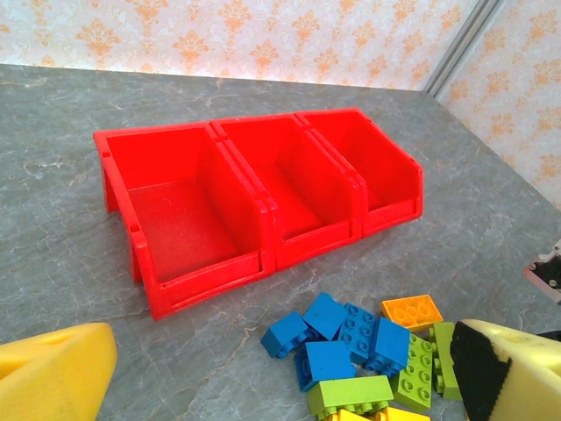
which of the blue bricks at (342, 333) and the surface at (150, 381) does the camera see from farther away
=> blue bricks at (342, 333)
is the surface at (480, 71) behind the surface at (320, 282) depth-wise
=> Yes
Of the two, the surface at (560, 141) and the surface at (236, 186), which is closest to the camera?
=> surface at (236, 186)
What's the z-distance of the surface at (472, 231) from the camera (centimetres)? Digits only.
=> 52.3
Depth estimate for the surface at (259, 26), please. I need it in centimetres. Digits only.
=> 61.3
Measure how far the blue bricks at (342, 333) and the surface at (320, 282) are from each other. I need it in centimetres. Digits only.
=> 6.8
